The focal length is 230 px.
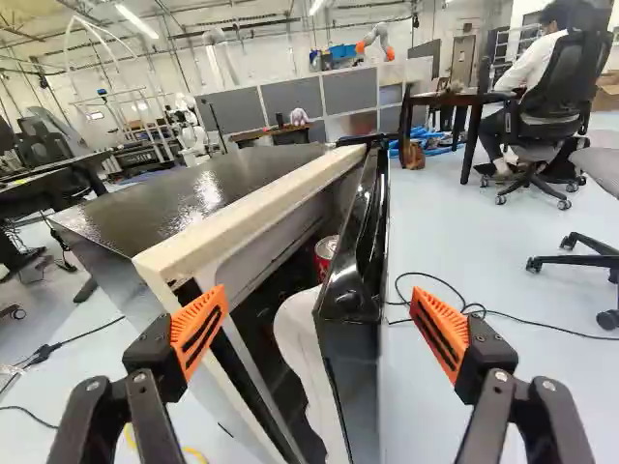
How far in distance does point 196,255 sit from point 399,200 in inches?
85.18

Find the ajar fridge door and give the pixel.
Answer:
[355,387]

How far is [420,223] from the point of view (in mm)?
1738

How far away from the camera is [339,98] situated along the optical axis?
3.381 m

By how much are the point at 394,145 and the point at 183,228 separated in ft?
11.702

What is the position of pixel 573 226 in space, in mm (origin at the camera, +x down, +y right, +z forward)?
(-93, 1621, 1435)

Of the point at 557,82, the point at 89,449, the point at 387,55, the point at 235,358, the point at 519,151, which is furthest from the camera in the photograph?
the point at 387,55

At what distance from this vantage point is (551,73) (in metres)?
1.346

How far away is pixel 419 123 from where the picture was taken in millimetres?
3782

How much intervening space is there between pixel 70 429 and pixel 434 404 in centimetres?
91.5

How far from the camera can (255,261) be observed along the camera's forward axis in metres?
0.372

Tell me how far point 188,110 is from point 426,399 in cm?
304.9

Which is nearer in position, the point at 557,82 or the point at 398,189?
the point at 557,82

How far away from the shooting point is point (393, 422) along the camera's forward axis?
0.708 metres

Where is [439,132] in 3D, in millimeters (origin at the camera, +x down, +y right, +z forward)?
(-1580, 1756, 3353)

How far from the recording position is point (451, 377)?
0.126 m

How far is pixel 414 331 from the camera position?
38.23 inches

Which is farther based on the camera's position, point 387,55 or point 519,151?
point 387,55
